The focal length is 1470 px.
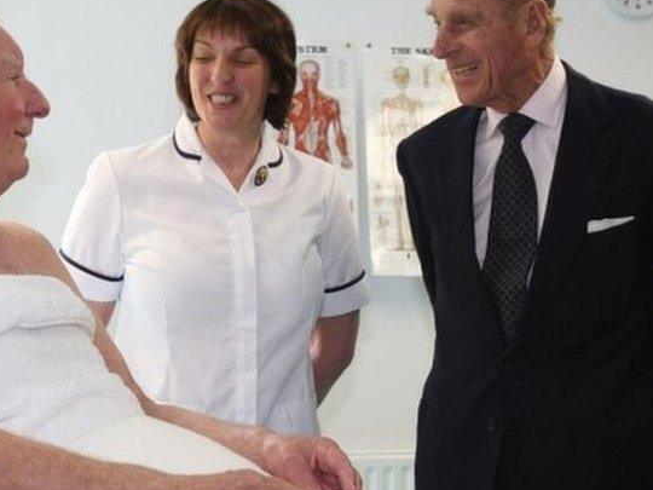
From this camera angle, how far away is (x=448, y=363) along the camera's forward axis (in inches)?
91.7

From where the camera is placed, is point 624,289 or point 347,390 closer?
point 624,289

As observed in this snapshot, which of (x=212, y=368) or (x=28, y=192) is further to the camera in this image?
(x=28, y=192)

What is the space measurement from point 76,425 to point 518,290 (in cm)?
82

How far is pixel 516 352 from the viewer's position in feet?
7.27

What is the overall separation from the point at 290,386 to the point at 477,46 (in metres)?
0.69

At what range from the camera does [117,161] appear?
263 centimetres

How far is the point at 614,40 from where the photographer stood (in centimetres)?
427

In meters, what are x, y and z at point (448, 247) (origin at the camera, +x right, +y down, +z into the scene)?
(0.19, 0.00, 2.32)

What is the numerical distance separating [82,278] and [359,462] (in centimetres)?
161

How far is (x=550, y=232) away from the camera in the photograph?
220 centimetres

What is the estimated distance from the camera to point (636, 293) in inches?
89.4

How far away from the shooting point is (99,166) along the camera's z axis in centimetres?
264

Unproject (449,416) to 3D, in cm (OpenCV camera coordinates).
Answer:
(19, 27, 229)

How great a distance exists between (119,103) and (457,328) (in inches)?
73.3

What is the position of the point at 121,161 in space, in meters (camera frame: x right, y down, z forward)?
(-0.37, -0.15, 2.63)

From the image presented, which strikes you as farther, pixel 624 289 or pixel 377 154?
pixel 377 154

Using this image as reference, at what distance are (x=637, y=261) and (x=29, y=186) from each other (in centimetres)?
207

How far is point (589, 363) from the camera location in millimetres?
2224

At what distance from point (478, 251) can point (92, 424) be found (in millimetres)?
828

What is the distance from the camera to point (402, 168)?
2499mm
